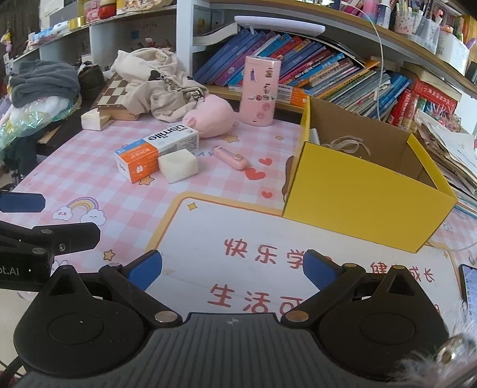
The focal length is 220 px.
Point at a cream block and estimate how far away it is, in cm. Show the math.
Position in the image: (177, 165)
Edge pixels: (160, 171), (198, 159)
Size in pixels = √((198 − 160)² + (171 − 159)²) = 40 px
True size ≈ 6.2 cm
Distance from the camera = focal length × true size ÷ size in pixels = 220 × 6.2 ÷ 40 = 34.1 cm
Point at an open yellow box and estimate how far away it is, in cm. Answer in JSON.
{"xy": [366, 196], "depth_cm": 23.0}
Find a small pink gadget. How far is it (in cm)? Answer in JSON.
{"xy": [231, 158], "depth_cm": 37.0}
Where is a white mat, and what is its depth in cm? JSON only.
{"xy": [268, 238], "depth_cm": 27.1}
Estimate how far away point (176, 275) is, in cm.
22.6
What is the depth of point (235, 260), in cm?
24.6
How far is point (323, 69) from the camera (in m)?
0.500
